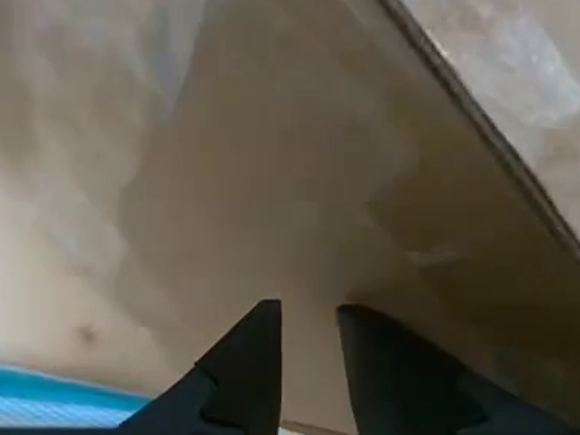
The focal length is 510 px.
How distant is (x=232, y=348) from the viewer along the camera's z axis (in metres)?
0.08

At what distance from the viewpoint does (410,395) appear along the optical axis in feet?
0.23

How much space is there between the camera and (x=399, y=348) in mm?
80

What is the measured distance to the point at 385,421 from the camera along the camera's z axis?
0.266 feet

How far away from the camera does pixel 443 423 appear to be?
0.201 feet

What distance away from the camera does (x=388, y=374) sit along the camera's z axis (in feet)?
0.26

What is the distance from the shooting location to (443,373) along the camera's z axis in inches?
2.77

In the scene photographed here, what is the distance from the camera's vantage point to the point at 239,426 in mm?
56
